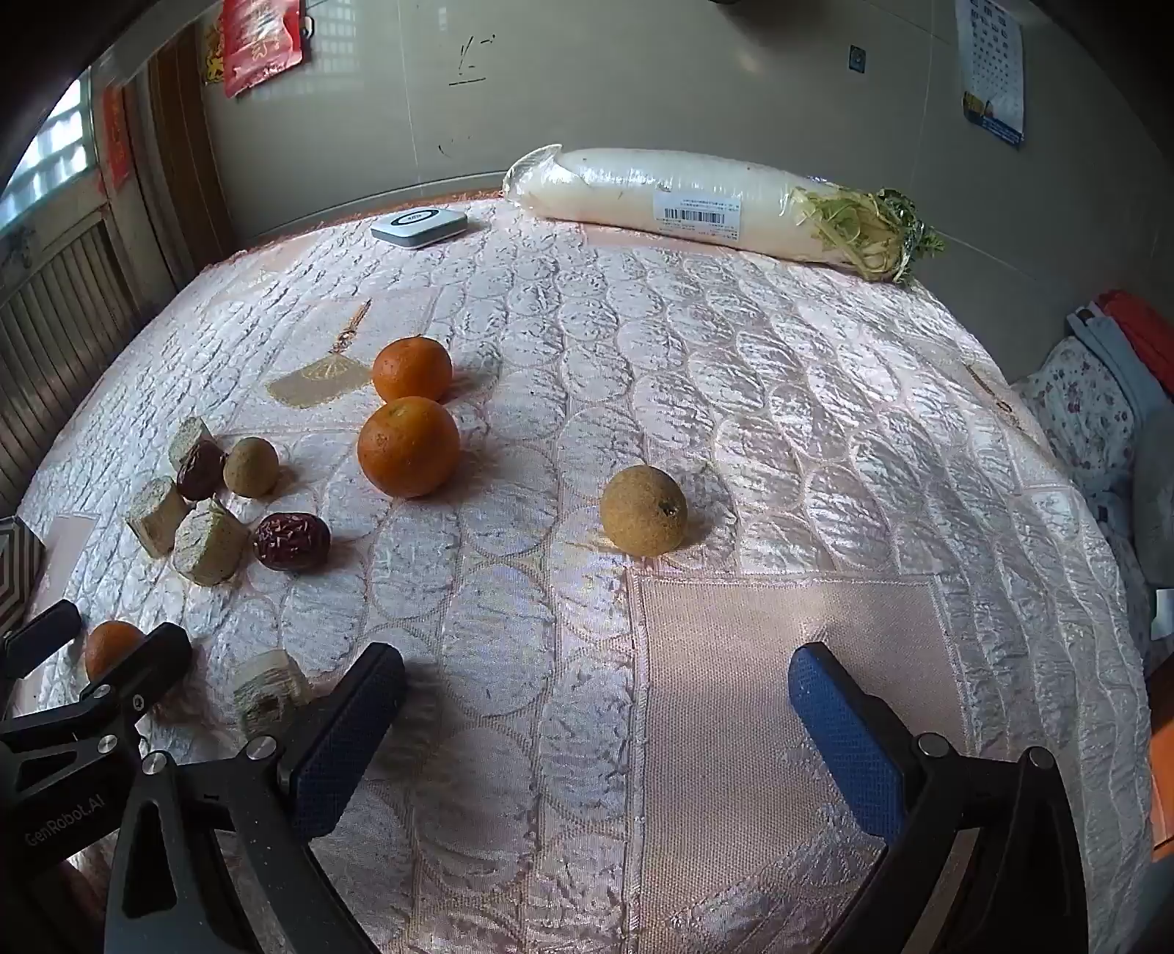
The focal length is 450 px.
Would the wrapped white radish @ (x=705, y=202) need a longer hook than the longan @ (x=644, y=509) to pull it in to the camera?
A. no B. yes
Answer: B. yes
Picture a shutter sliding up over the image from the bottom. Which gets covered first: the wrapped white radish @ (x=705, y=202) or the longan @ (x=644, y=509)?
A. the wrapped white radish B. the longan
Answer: B. the longan
